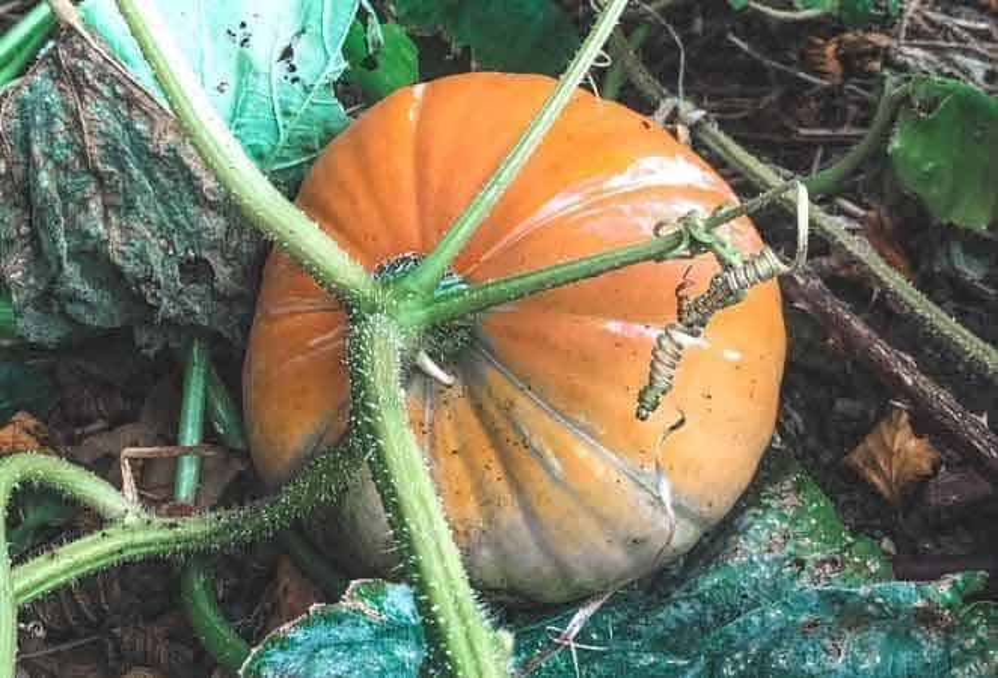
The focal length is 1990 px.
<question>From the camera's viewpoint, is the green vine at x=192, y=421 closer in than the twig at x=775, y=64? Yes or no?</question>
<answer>yes</answer>
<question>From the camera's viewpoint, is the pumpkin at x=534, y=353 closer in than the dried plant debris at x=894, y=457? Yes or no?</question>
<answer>yes</answer>
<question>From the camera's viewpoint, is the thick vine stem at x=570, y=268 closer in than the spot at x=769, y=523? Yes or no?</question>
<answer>yes</answer>
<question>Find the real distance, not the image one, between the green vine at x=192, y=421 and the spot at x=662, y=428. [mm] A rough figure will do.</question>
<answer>282 mm</answer>
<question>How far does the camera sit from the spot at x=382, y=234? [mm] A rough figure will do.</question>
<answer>974 mm</answer>
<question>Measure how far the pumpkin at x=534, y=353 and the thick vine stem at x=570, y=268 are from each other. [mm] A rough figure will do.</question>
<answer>93 mm</answer>
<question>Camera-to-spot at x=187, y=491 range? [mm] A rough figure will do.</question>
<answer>1064 mm</answer>
